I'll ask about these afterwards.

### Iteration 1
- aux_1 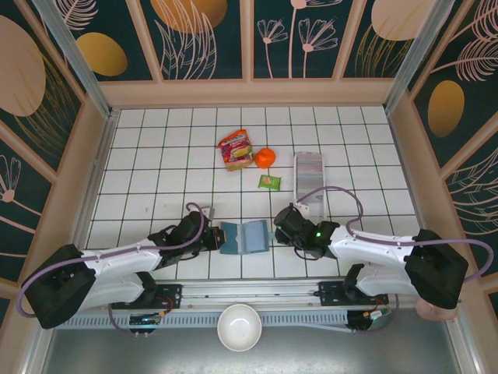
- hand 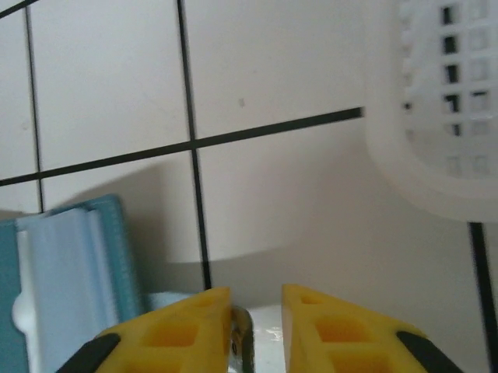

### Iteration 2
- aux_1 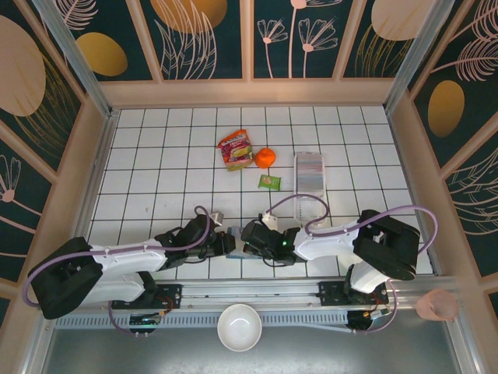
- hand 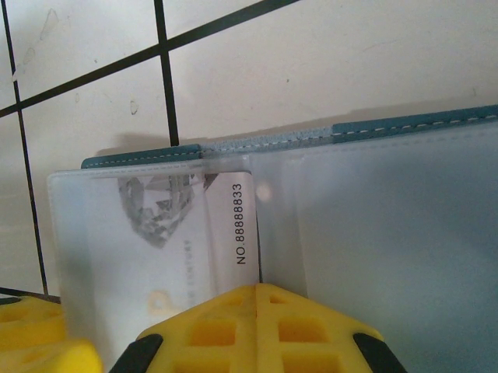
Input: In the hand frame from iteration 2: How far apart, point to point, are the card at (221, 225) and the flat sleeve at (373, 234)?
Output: Best guess: 41 millimetres.
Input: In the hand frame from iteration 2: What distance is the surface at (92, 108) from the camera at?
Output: Its depth is about 128 millimetres.
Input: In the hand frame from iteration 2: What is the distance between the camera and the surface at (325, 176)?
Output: Its depth is about 81 millimetres.
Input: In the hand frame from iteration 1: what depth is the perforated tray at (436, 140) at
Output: About 102 millimetres.
